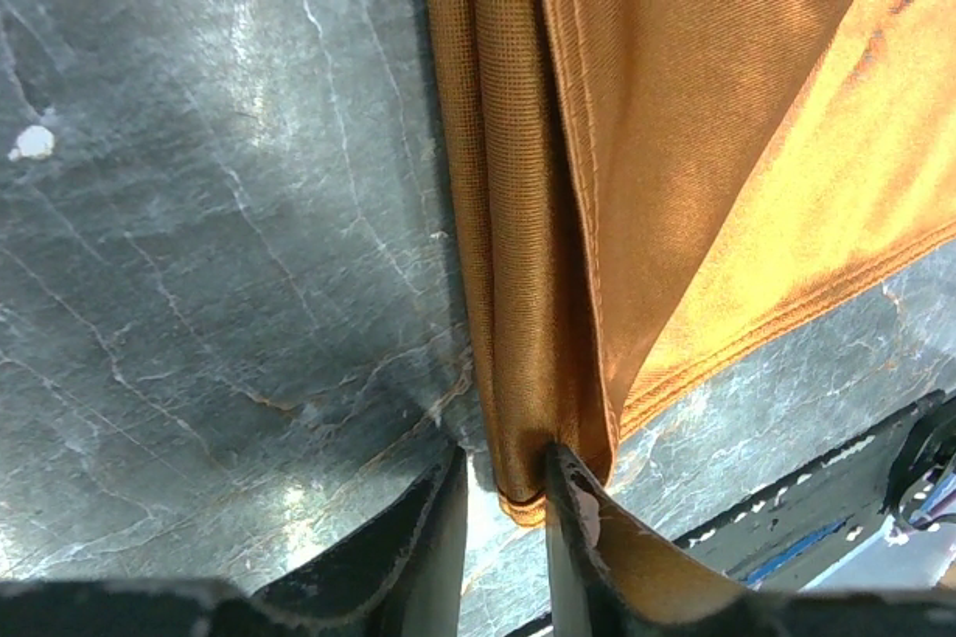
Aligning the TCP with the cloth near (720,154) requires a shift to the right.
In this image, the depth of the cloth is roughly 0.144 m.
